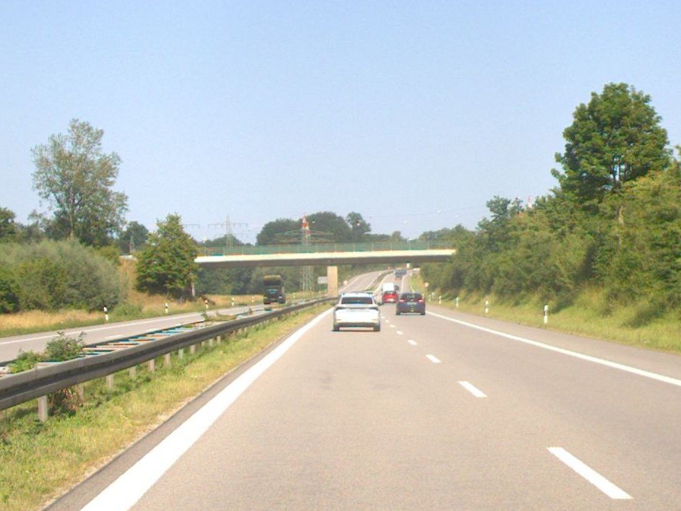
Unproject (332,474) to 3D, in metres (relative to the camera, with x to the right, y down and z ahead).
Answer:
(-0.06, 1.74, 19.98)

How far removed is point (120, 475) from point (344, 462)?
8.76ft

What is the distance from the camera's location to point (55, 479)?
62.9ft

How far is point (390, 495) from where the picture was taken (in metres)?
18.3

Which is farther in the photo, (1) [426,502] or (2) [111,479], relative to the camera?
(2) [111,479]

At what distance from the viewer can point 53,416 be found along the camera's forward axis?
26.5m

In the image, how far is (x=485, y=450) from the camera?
23.4 meters

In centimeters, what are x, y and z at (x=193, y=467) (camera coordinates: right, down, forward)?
(-122, 175, 2077)

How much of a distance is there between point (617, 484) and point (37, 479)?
4.45 m

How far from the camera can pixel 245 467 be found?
20899 millimetres

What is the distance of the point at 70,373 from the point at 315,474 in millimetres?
6697

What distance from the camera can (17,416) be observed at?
24.5 meters

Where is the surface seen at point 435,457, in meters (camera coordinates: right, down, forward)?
(0.85, 1.79, 22.19)

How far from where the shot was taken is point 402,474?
20092 millimetres

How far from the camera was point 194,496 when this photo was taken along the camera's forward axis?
18.1 meters

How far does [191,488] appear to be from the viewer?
1863cm

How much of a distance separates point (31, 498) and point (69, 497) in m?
0.95

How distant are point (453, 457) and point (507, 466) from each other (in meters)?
1.17

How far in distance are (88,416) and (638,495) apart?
374 inches
